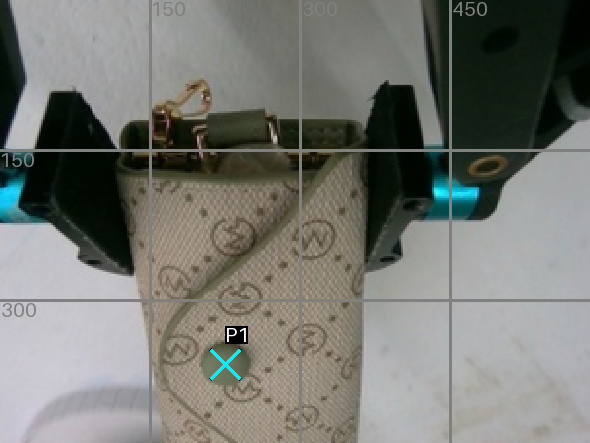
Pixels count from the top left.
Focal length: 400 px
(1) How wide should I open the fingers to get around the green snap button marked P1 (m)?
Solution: 0.012
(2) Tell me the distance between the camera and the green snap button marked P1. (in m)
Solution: 0.096
